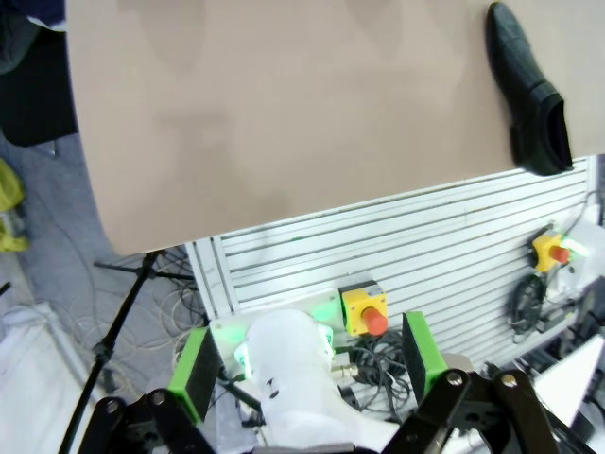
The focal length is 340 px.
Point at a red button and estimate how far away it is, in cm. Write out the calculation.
Pixel: (376, 323)
Opposite edges: (363, 311), (384, 332)
Apparent size = sqrt((384 - 363)^2 + (332 - 311)^2) = 30 px
Actual size ≈ 5.1 cm
Depth = focal length * actual size / apparent size = 340 * 5.1 / 30 = 57.8 cm
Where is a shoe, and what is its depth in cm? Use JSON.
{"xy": [539, 131], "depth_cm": 38.8}
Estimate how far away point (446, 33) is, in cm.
39.3
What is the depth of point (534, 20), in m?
0.410
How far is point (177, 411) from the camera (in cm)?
9.1
